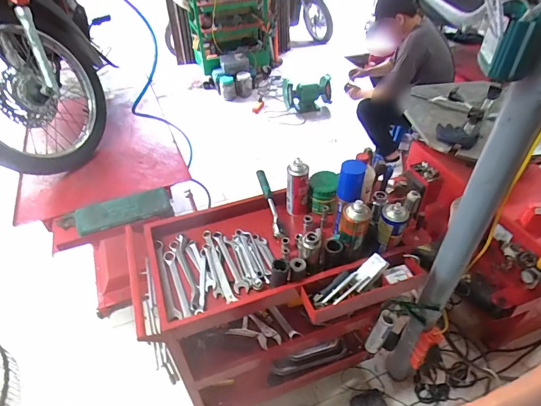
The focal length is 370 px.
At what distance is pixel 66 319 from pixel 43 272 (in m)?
0.241

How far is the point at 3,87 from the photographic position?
1148 millimetres

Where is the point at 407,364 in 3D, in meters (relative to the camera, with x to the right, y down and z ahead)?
(0.500, 0.591, 1.344)

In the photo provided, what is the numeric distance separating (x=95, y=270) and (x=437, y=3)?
6.478 feet

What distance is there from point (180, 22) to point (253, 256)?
2.114 metres

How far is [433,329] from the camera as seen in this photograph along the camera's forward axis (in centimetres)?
109.8

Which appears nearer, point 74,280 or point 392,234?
point 392,234

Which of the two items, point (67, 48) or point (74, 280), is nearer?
point (67, 48)

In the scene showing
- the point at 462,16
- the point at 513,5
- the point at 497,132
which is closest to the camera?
the point at 513,5

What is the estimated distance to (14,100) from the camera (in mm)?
1163

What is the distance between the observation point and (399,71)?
1593 mm

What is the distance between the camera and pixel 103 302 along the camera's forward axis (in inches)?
60.66

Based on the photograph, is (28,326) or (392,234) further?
(28,326)

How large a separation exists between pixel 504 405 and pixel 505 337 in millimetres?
1315

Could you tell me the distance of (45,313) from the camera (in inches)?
58.67

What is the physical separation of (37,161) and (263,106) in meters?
1.646

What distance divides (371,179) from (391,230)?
0.614 feet

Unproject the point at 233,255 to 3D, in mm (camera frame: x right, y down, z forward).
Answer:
(-100, 143, 1003)

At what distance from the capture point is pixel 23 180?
1.243 metres

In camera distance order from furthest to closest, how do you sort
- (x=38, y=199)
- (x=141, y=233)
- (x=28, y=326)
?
(x=28, y=326) > (x=38, y=199) > (x=141, y=233)

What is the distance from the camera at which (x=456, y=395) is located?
1.227 m

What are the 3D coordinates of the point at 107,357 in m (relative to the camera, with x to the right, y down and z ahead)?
(-0.626, 0.593, 1.413)

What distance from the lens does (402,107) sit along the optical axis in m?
1.911
